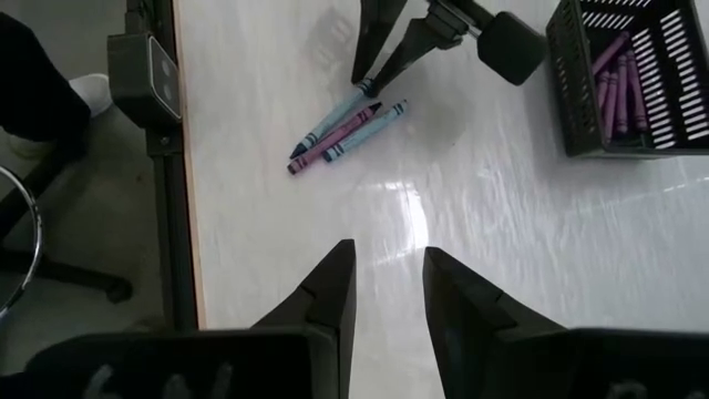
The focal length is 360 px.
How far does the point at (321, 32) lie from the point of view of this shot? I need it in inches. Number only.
11.9
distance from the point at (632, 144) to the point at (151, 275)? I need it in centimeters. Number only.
84.8
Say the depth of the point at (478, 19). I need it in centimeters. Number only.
22.9
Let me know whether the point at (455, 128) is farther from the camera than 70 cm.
no
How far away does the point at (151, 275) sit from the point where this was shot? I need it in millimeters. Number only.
765
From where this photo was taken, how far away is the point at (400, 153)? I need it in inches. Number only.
11.3
